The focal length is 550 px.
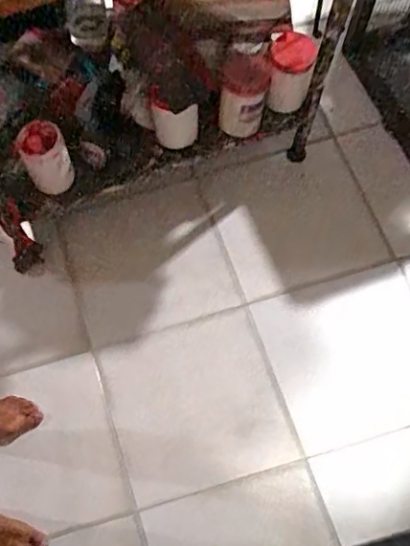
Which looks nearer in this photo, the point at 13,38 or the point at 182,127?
the point at 182,127

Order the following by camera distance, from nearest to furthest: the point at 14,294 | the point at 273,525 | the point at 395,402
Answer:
the point at 273,525 < the point at 395,402 < the point at 14,294

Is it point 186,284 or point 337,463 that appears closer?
point 337,463

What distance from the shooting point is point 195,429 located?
4.197 feet

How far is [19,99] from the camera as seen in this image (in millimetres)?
1537

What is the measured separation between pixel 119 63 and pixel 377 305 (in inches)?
34.61

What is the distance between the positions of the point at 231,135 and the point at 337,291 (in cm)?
47.2

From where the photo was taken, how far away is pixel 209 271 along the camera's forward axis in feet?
4.856

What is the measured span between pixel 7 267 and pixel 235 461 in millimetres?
806

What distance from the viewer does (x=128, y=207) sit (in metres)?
1.489

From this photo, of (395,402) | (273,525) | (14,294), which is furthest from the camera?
(14,294)

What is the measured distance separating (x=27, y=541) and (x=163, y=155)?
970mm

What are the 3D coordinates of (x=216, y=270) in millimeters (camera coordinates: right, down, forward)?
(26, -4, 1482)

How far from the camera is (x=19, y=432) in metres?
1.238

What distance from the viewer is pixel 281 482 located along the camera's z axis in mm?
1210

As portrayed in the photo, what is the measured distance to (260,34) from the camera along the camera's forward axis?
4.499ft

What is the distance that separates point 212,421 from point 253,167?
79.7 centimetres

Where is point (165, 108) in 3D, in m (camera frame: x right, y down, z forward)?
(-0.099, -0.386, 1.380)

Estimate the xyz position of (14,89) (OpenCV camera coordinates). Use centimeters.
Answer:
(-52.2, -49.6, 154.9)

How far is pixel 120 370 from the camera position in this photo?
1348mm

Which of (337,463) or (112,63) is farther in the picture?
(112,63)

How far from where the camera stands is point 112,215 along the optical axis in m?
1.491

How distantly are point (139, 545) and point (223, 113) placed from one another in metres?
1.028
